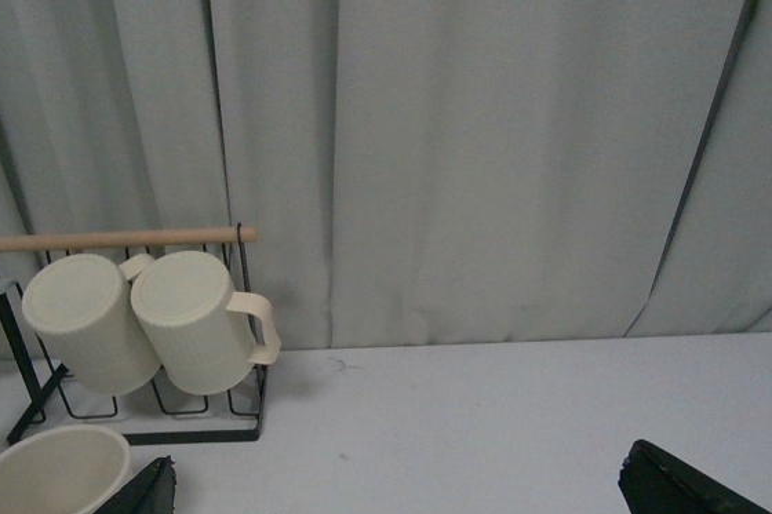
In gripper coordinates, the offset from the fingertips to the cup is 21.3 cm to the left, 22.1 cm down and 18.9 cm forward.
